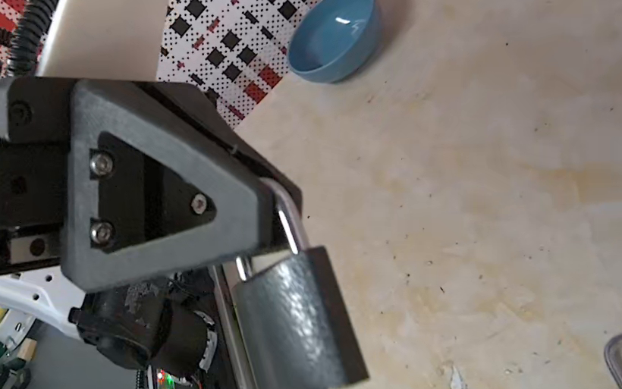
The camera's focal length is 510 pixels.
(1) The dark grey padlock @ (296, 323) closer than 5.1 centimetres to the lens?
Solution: no
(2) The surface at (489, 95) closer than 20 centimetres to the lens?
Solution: no
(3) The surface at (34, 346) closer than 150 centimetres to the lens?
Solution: yes
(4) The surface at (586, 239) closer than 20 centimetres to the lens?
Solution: no
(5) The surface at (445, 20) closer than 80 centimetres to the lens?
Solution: yes
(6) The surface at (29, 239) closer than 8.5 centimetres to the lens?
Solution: no
